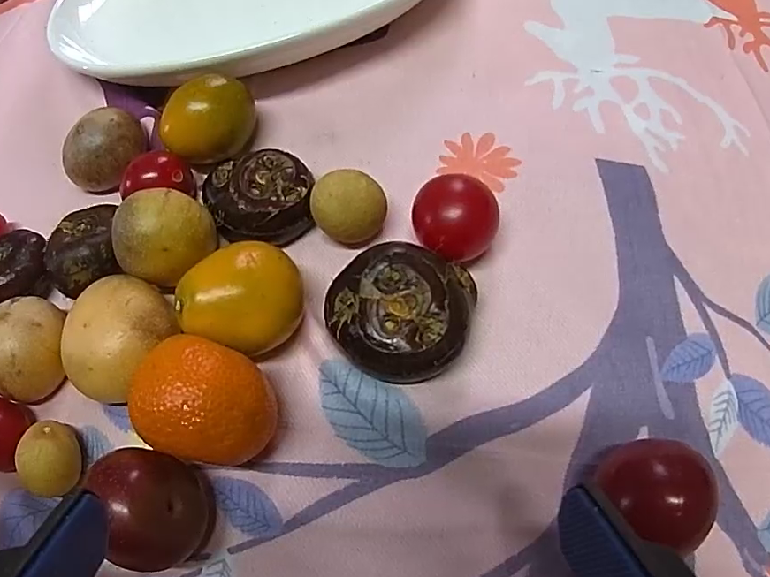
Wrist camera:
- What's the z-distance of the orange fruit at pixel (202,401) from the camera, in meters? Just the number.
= 0.147
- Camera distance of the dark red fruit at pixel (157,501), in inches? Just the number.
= 5.7
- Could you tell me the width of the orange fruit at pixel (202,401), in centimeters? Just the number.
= 4.6
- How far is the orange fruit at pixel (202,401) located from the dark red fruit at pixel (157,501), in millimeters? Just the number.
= 32
